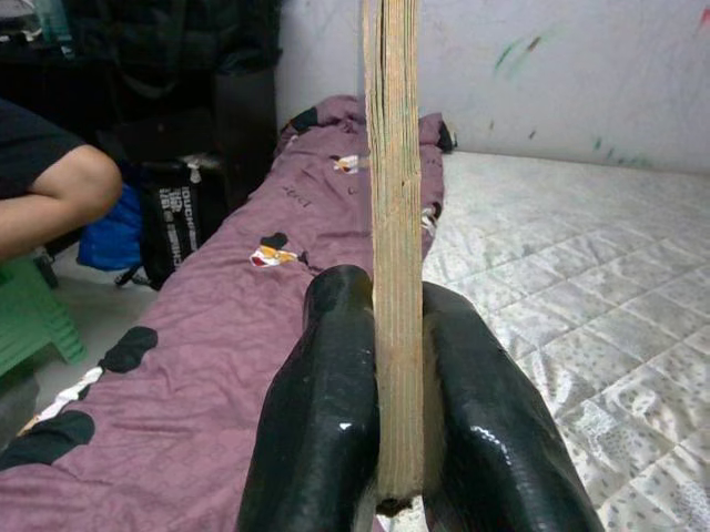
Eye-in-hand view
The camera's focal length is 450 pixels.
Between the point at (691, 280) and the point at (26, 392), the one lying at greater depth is the point at (26, 392).
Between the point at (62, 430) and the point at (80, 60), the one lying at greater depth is the point at (80, 60).
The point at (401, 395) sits 7.2 cm from the camera.
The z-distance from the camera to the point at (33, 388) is 103.7 cm.
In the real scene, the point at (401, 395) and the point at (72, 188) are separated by 95.2 cm, point to point.
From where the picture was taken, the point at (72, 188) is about 83.8 cm away.
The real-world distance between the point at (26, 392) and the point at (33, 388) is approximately 1.7 cm.
